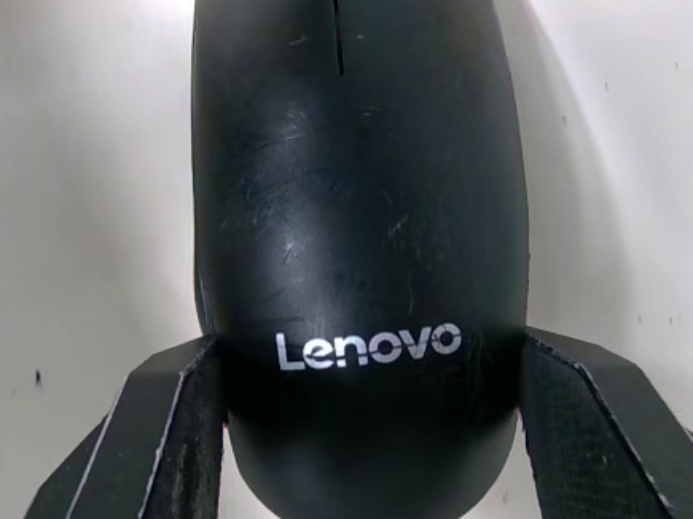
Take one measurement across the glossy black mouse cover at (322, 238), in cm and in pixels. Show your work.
True size ≈ 5.2 cm
Opposite edges: (196, 238), (526, 238)
Size in the image = 526 − 196 = 330 px
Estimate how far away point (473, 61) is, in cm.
10.1
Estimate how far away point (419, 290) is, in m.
0.086
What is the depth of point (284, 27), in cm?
9.7
